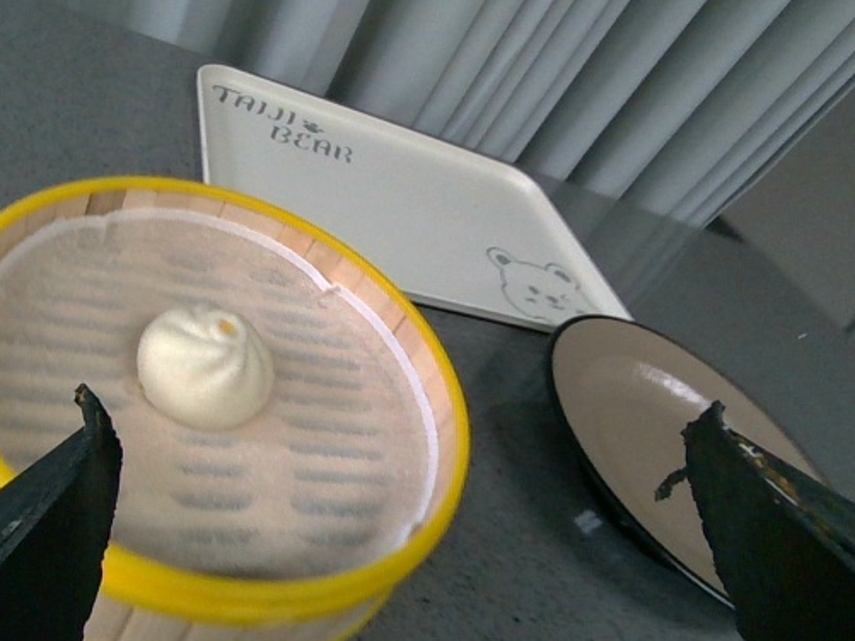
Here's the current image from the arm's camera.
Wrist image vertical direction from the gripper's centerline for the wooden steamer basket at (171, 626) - Down.
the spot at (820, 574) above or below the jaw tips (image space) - Below.
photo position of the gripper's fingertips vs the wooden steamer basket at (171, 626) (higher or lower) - Higher.
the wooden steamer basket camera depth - 191 mm.
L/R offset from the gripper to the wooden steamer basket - 55 mm to the left.
